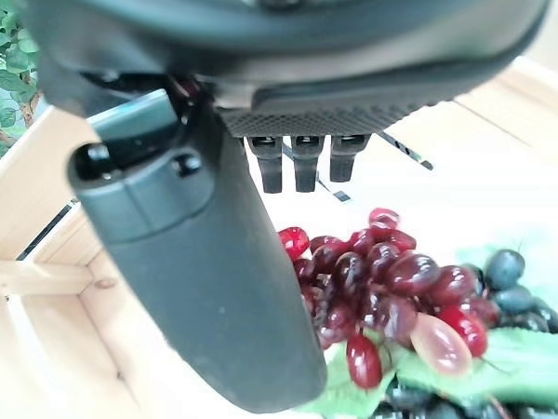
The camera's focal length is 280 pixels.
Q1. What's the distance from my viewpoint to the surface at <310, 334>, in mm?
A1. 88 mm

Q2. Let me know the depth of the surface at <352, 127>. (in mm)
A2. 81 mm

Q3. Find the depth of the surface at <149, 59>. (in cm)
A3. 4.5 cm

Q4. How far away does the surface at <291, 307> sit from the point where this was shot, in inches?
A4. 3.0 in

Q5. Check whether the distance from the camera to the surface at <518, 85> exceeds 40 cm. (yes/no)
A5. No

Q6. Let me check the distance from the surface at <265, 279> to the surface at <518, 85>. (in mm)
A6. 216 mm

